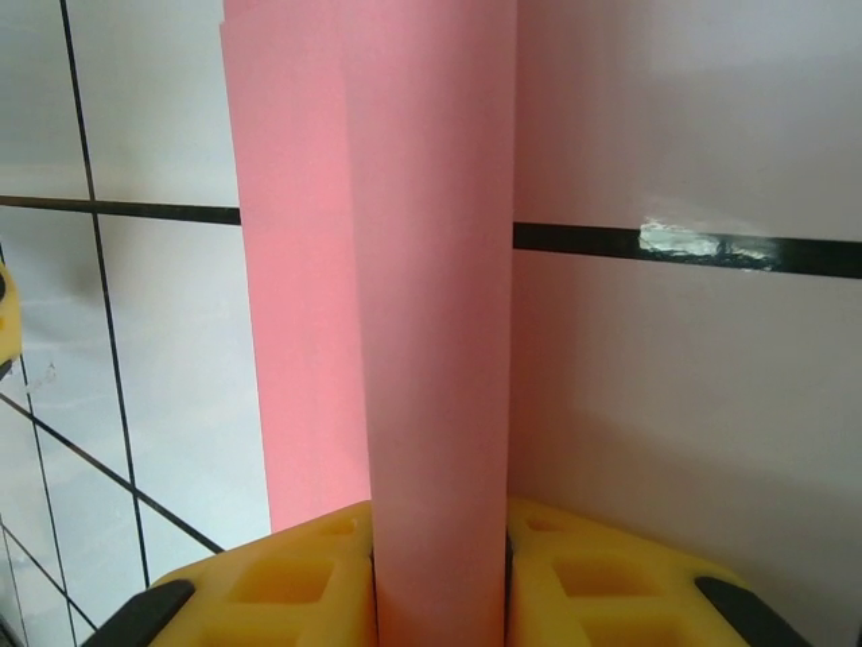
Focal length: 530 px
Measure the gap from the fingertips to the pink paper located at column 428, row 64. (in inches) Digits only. 2.9
